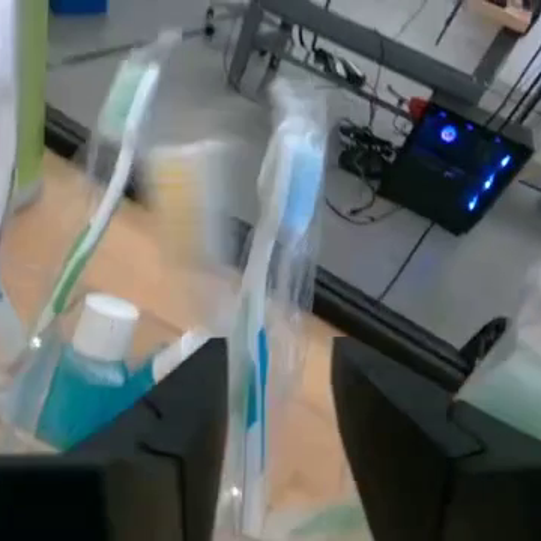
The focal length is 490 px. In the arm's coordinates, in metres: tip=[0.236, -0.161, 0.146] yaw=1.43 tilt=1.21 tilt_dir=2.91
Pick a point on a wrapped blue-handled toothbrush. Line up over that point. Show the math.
Wrapped blue-handled toothbrush: pixel (278, 211)
Where the gripper would land: below the picture
Offset right in the picture ≈ 0.006 m
Offset up in the picture ≈ 0.063 m
Picture right, in the arm's axes = (cos(yaw), sin(yaw)) = (cos(1.43), sin(1.43)) = (0.140, 0.990)
Picture up, in the arm's axes = (-sin(yaw), cos(yaw)) = (-0.990, 0.140)
Move = offset right × picture right + offset up × picture up = 0.006 × (0.140, 0.990) + 0.063 × (-0.990, 0.140) = (-0.062, 0.015) m
New position = tip + move = (0.236, -0.161) + (-0.062, 0.015) = (0.174, -0.146) m
Length of the move = √((-0.062)² + 0.015²) = 0.064 m
Lined up to begin with (within 0.02 m)? 0.064 ≥ 0.02, so no
